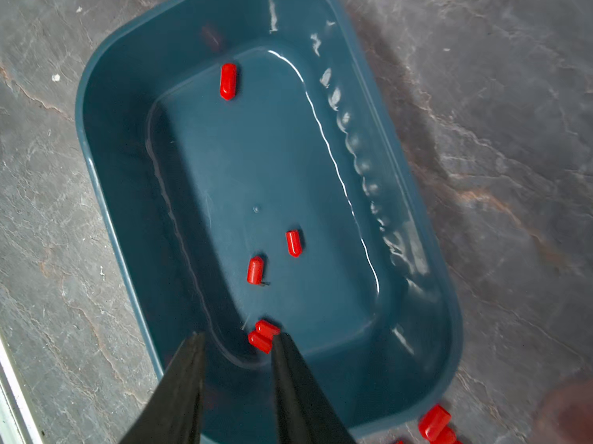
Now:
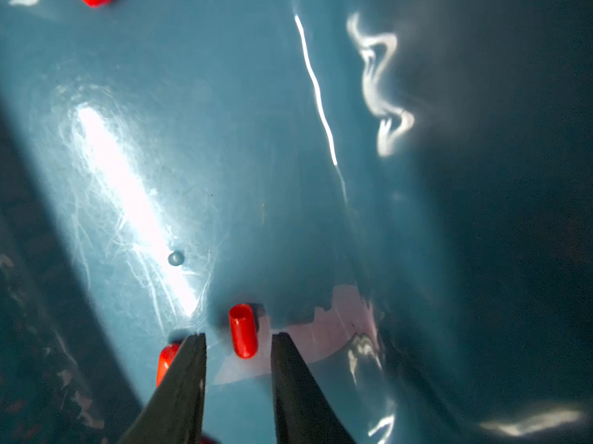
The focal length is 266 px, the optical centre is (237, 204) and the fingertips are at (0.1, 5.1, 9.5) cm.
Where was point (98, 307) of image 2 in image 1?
[214, 240]
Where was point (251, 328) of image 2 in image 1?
[298, 241]
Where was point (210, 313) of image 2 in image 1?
[275, 236]
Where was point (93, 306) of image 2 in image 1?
[211, 239]
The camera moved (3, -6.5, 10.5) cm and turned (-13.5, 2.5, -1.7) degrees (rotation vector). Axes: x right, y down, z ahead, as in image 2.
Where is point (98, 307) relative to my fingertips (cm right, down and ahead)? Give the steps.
In image 1: (214, 240)
Lens distortion: small
With the camera's turn undone = (214, 240) rotated by (13.5, -2.5, 1.7) degrees = (202, 176)
Parallax in y = 176 − 307 = -131 px
Pixels from centre = 176 − 204 = -28 px
Depth = (focal length × move down − pixels from centre × move ahead) ÷ parallax = (266 × (-6.5) − (-28) × 10.5) ÷ (-131) = (-1729 − (-294)) ÷ (-131) = -1435 ÷ (-131) = 11.0 cm
Right of the camera ≈ -5.8 cm
Down from the camera ≈ 4.0 cm
Offset = (right, down, depth) − fingertips = (-5.8, 4.0, 11.0) − (0.1, 5.1, 9.5) = (-5.9, -1.1, 1.5) cm
Is that point where the fingertips would close? no
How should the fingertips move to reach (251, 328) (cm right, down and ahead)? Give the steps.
In image 1: (298, 241)
Lens distortion: small
With the camera's turn undone = (298, 241) rotated by (13.5, -2.5, 1.7) degrees = (285, 180)
Parallax in y = 180 − 328 = -148 px
Pixels from centre = 180 − 204 = -24 px
Depth = (focal length × move down − pixels from centre × move ahead) ÷ parallax = (266 × (-6.5) − (-24) × 10.5) ÷ (-148) = (-1729 − (-252)) ÷ (-148) = -1477 ÷ (-148) = 10.0 cm
Right of the camera ≈ 0.5 cm
Down from the camera ≈ 4.4 cm
Offset = (right, down, depth) − fingertips = (0.5, 4.4, 10.0) − (0.1, 5.1, 9.5) = (0.4, -0.7, 0.5) cm
Is that point where the fingertips would close? maybe
